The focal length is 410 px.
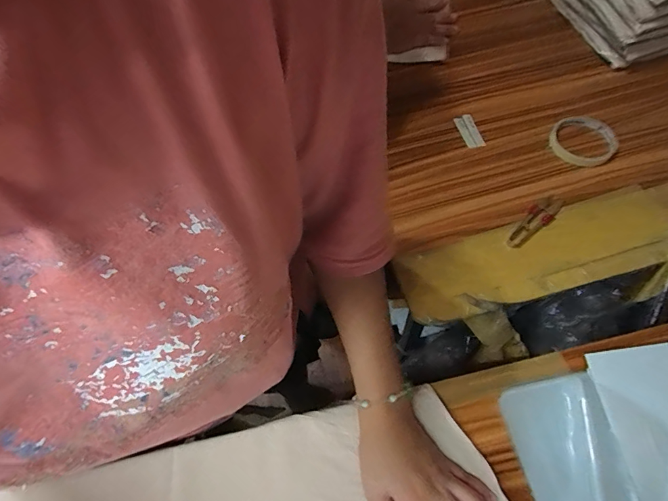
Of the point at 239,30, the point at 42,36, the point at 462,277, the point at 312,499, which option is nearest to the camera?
the point at 42,36

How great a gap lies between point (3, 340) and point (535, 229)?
52.6cm

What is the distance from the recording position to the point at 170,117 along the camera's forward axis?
6.16 inches

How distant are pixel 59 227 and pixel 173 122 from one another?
6.1 centimetres

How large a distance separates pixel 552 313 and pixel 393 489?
329 mm

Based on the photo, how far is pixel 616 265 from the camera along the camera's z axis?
0.486 metres

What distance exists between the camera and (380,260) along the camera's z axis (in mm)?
361

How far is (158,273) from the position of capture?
0.630 ft

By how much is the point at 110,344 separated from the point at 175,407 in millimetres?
72

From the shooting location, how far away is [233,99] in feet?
0.539

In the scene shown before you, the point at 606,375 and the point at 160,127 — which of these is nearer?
the point at 160,127

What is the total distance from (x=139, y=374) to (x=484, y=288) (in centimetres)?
38.7

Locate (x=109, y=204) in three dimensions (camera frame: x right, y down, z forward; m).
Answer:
(-0.092, -0.019, 0.166)

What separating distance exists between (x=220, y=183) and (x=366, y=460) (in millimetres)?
296

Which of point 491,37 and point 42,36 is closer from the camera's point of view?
point 42,36

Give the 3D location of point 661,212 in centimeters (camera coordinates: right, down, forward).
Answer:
(42.5, -4.9, 52.9)

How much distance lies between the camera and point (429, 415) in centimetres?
41.0

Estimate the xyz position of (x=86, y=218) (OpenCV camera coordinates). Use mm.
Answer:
(-100, -13, 164)

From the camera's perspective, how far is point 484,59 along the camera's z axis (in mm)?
673

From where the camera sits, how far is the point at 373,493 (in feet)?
1.176

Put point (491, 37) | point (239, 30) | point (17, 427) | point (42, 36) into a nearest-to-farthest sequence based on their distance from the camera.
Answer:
point (42, 36)
point (239, 30)
point (17, 427)
point (491, 37)

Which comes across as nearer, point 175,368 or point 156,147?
point 156,147

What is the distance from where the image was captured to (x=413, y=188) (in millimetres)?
568
